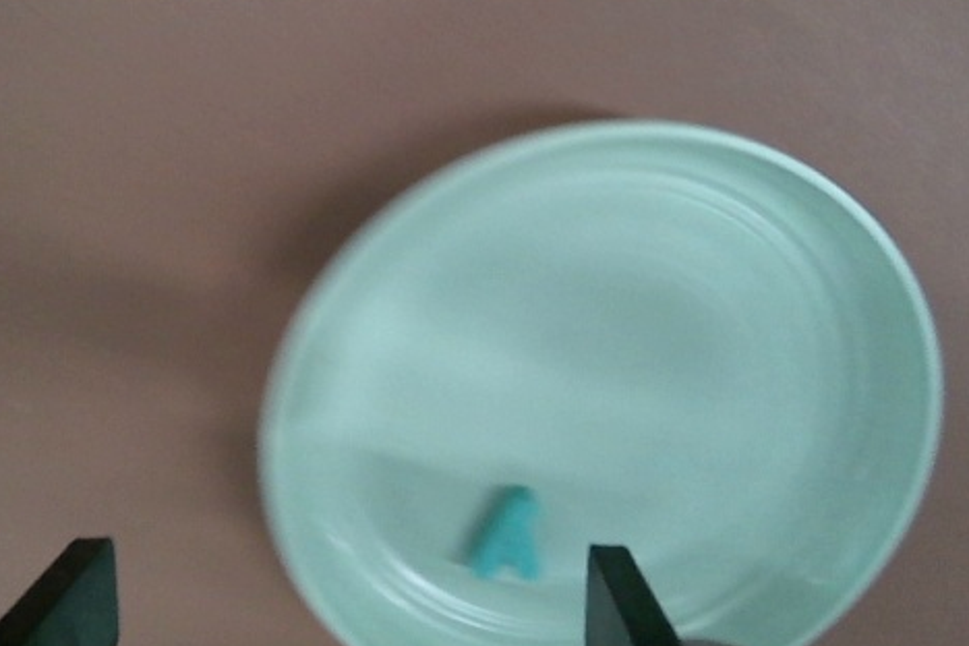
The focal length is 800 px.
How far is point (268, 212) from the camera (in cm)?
23.3
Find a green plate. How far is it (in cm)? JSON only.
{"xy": [647, 324], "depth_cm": 24.3}
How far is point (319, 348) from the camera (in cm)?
22.5
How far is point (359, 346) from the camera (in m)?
0.23
